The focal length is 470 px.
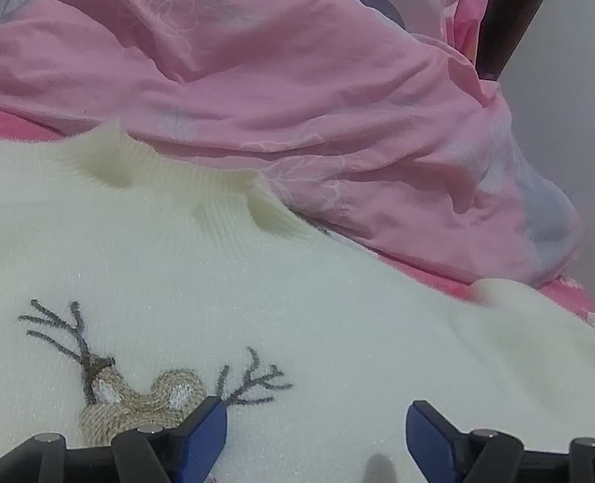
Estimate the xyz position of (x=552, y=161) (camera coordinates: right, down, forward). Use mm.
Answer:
(972, -335, 1599)

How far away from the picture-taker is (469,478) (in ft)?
0.240

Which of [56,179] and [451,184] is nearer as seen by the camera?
[56,179]

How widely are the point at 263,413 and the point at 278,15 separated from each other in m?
0.361

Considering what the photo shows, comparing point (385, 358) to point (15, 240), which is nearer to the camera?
point (15, 240)

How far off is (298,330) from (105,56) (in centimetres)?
27.4

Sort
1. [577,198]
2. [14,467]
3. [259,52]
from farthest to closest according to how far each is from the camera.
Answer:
[577,198], [259,52], [14,467]

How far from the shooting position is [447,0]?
55.0 cm

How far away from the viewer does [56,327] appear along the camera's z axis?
146 mm

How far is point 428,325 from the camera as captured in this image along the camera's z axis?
27.1 centimetres

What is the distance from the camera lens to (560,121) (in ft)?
5.204

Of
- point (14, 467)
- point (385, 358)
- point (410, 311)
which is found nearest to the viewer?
point (14, 467)

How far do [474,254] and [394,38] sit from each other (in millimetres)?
231

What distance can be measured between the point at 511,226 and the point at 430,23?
0.929 ft

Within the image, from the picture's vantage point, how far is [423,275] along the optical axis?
0.393 meters

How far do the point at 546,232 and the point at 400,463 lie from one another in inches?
19.90

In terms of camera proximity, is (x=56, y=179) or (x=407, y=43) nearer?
(x=56, y=179)

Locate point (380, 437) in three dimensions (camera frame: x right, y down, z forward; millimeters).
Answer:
(33, 77, 173)

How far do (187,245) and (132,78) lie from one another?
173 mm

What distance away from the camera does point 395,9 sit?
0.520 metres

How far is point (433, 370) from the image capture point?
229 mm

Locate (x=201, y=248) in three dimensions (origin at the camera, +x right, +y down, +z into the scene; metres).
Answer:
(-0.050, 0.003, 0.241)

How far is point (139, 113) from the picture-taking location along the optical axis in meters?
0.320
